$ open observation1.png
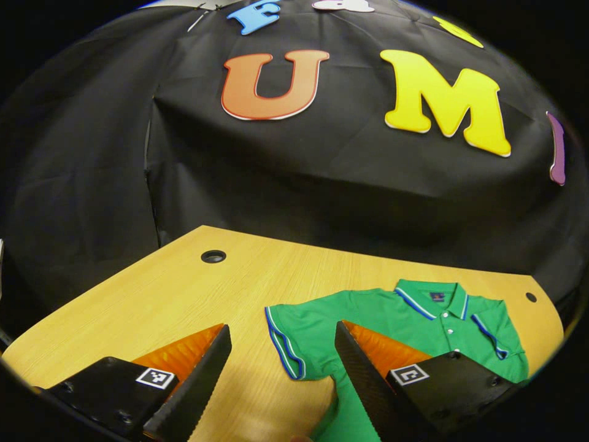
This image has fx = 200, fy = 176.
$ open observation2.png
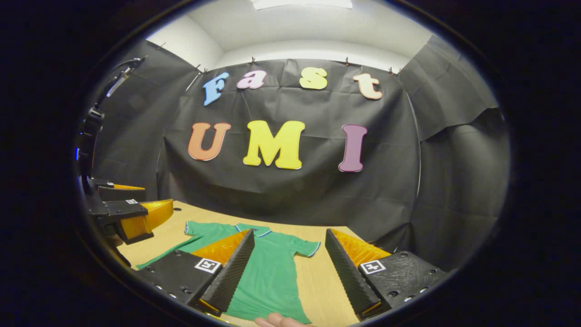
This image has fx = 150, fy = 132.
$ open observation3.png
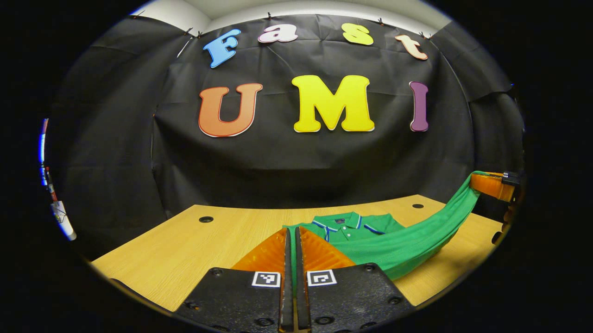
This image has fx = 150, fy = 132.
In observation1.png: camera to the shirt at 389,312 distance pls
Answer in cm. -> 24.6 cm
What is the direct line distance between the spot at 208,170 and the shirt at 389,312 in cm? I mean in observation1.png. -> 58.9 cm
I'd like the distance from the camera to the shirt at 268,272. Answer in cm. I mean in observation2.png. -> 32.0 cm
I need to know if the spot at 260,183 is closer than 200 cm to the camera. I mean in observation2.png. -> yes
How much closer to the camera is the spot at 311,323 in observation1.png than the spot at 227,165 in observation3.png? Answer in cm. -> 37.2 cm
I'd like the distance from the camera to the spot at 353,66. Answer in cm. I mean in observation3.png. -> 53.0 cm
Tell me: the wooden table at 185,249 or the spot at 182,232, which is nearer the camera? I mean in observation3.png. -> the wooden table at 185,249
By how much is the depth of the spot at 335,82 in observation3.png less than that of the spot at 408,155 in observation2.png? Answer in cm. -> 12.0 cm
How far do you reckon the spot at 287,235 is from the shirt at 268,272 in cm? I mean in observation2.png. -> 28.6 cm
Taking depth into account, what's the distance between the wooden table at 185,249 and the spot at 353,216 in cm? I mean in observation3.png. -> 52.4 cm
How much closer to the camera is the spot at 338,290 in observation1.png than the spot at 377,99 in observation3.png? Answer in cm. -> 23.4 cm
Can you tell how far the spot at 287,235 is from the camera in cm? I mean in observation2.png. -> 60.2 cm
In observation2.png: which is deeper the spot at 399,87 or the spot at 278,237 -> the spot at 399,87
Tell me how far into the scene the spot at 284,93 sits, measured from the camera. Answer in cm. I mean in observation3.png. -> 58.3 cm
